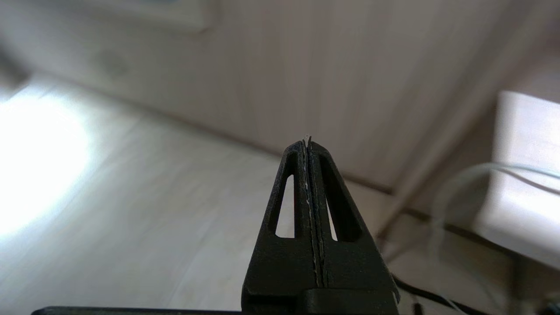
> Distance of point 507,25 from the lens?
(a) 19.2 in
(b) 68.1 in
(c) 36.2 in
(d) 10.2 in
(a)
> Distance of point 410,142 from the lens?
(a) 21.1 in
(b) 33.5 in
(b)
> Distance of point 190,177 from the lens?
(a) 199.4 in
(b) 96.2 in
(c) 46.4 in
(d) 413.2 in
(c)
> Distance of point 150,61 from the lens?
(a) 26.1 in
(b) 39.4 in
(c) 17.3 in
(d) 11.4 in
(b)
